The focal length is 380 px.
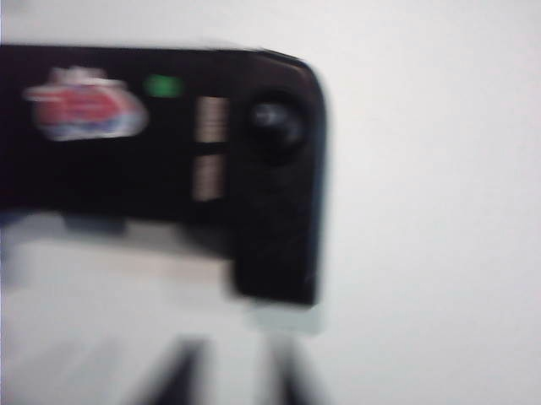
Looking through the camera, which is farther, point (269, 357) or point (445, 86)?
point (269, 357)

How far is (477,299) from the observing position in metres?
0.181

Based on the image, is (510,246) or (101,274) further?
(101,274)

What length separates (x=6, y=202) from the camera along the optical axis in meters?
0.195

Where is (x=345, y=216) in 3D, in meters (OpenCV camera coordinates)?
(0.034, 0.007, 0.189)

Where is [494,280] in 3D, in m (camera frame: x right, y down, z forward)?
(0.101, 0.037, 0.179)

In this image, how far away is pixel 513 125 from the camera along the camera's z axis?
0.168 metres

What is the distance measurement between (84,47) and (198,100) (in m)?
0.061

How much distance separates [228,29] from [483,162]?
0.134m

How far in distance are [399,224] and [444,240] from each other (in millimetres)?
21

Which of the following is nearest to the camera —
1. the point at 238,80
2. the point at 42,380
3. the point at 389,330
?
the point at 238,80

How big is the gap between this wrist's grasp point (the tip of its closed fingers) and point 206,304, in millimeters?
123

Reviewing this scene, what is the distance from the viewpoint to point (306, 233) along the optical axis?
0.506 ft

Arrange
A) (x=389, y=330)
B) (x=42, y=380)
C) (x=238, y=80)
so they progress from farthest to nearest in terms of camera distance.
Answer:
(x=42, y=380) → (x=389, y=330) → (x=238, y=80)

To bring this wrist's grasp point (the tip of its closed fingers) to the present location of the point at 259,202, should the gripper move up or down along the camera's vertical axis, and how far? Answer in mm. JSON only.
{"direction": "up", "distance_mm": 37}

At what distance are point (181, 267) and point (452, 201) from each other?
0.143 meters

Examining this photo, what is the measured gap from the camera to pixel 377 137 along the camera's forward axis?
18.1 centimetres

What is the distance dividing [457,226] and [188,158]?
12.8 centimetres

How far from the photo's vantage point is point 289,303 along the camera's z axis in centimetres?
16.1

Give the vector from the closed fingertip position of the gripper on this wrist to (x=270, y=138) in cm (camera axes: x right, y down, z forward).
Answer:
(0.7, -6.2, 5.6)

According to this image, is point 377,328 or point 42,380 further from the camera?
point 42,380

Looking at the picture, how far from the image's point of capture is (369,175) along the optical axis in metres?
0.184

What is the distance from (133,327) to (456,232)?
0.183 meters

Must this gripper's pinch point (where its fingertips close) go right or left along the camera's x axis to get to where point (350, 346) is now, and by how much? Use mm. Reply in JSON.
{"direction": "right", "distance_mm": 47}

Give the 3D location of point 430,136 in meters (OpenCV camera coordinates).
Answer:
(0.071, -0.030, 0.176)

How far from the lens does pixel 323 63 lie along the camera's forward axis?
18.1 cm

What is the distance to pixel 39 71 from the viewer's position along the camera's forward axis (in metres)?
0.183
